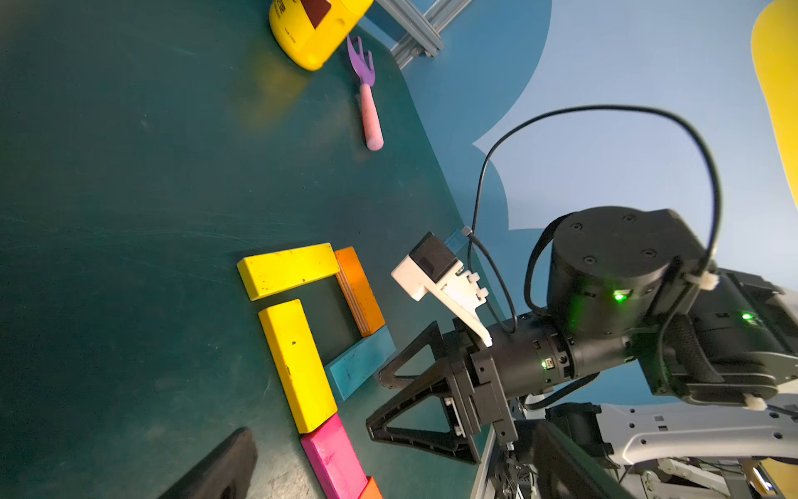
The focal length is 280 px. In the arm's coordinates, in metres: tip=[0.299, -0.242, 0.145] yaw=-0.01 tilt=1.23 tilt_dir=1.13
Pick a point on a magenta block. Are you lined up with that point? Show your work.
Magenta block: pixel (328, 445)
Spot straight below the gripper: (226, 436)
Error right in the picture ≈ 0.068 m
Error up in the picture ≈ -0.003 m
Picture right, in the arm's axes = (cos(yaw), sin(yaw)) = (cos(-0.01), sin(-0.01)) = (1.000, -0.010)
Picture up, in the arm's axes = (-sin(yaw), cos(yaw)) = (0.010, 1.000)
Move = error right × picture right + error up × picture up = 0.068 × (1.000, -0.010) + (-0.003) × (0.010, 1.000) = (0.068, -0.004) m
Target = tip + move = (0.299, -0.242) + (0.068, -0.004) = (0.367, -0.246) m
Distance to move = √(0.068² + (-0.004)²) = 0.068 m
Lined up (within 0.02 m)? 0.068 ≥ 0.02, so no
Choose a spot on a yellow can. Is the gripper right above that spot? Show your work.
Yellow can: pixel (311, 25)
Spot straight below the gripper: (226, 436)
Error right in the picture ≈ -0.043 m, ignoring height (the point only appears right of the landing spot because of the viewpoint)
Error up in the picture ≈ 0.338 m
Picture right, in the arm's axes = (cos(yaw), sin(yaw)) = (cos(-0.01), sin(-0.01)) = (1.000, -0.010)
Picture up, in the arm's axes = (-sin(yaw), cos(yaw)) = (0.010, 1.000)
Move = error right × picture right + error up × picture up = -0.043 × (1.000, -0.010) + 0.338 × (0.010, 1.000) = (-0.040, 0.338) m
Target = tip + move = (0.299, -0.242) + (-0.040, 0.338) = (0.259, 0.096) m
Distance to move = √((-0.040)² + 0.338²) = 0.340 m
Lined up (within 0.02 m)? 0.340 ≥ 0.02, so no
